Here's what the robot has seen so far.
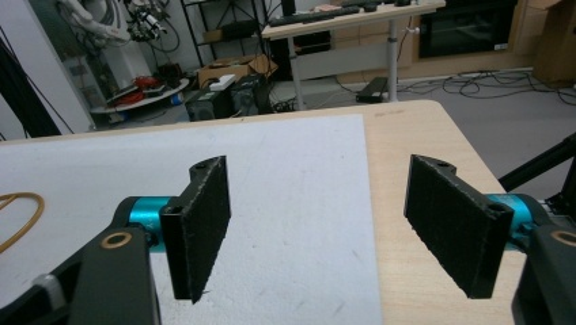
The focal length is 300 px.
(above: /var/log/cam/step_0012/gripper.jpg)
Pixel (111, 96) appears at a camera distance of 2909 millimetres.
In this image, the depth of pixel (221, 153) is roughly 371 millimetres.
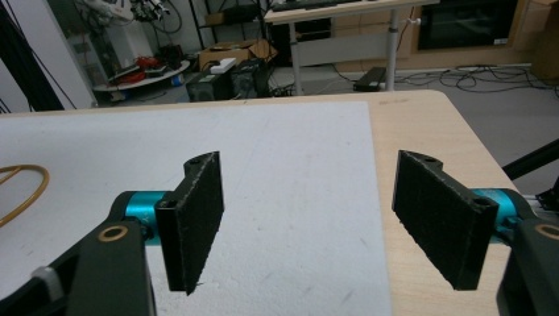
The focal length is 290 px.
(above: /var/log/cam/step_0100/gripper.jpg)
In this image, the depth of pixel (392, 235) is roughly 214 millimetres.
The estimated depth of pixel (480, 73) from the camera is 2337 millimetres.
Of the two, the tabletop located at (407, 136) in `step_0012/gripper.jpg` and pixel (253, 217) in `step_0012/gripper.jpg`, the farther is the tabletop located at (407, 136) in `step_0012/gripper.jpg`.
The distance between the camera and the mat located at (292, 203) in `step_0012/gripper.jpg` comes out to 262 millimetres.
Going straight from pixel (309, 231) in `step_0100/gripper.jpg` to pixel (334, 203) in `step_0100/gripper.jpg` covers 35 millimetres.
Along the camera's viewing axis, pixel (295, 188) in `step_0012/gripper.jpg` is 281 millimetres out.
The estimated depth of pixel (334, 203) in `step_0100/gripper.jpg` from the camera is 231 millimetres.
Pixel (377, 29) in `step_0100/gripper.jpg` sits 2359 millimetres from the camera.
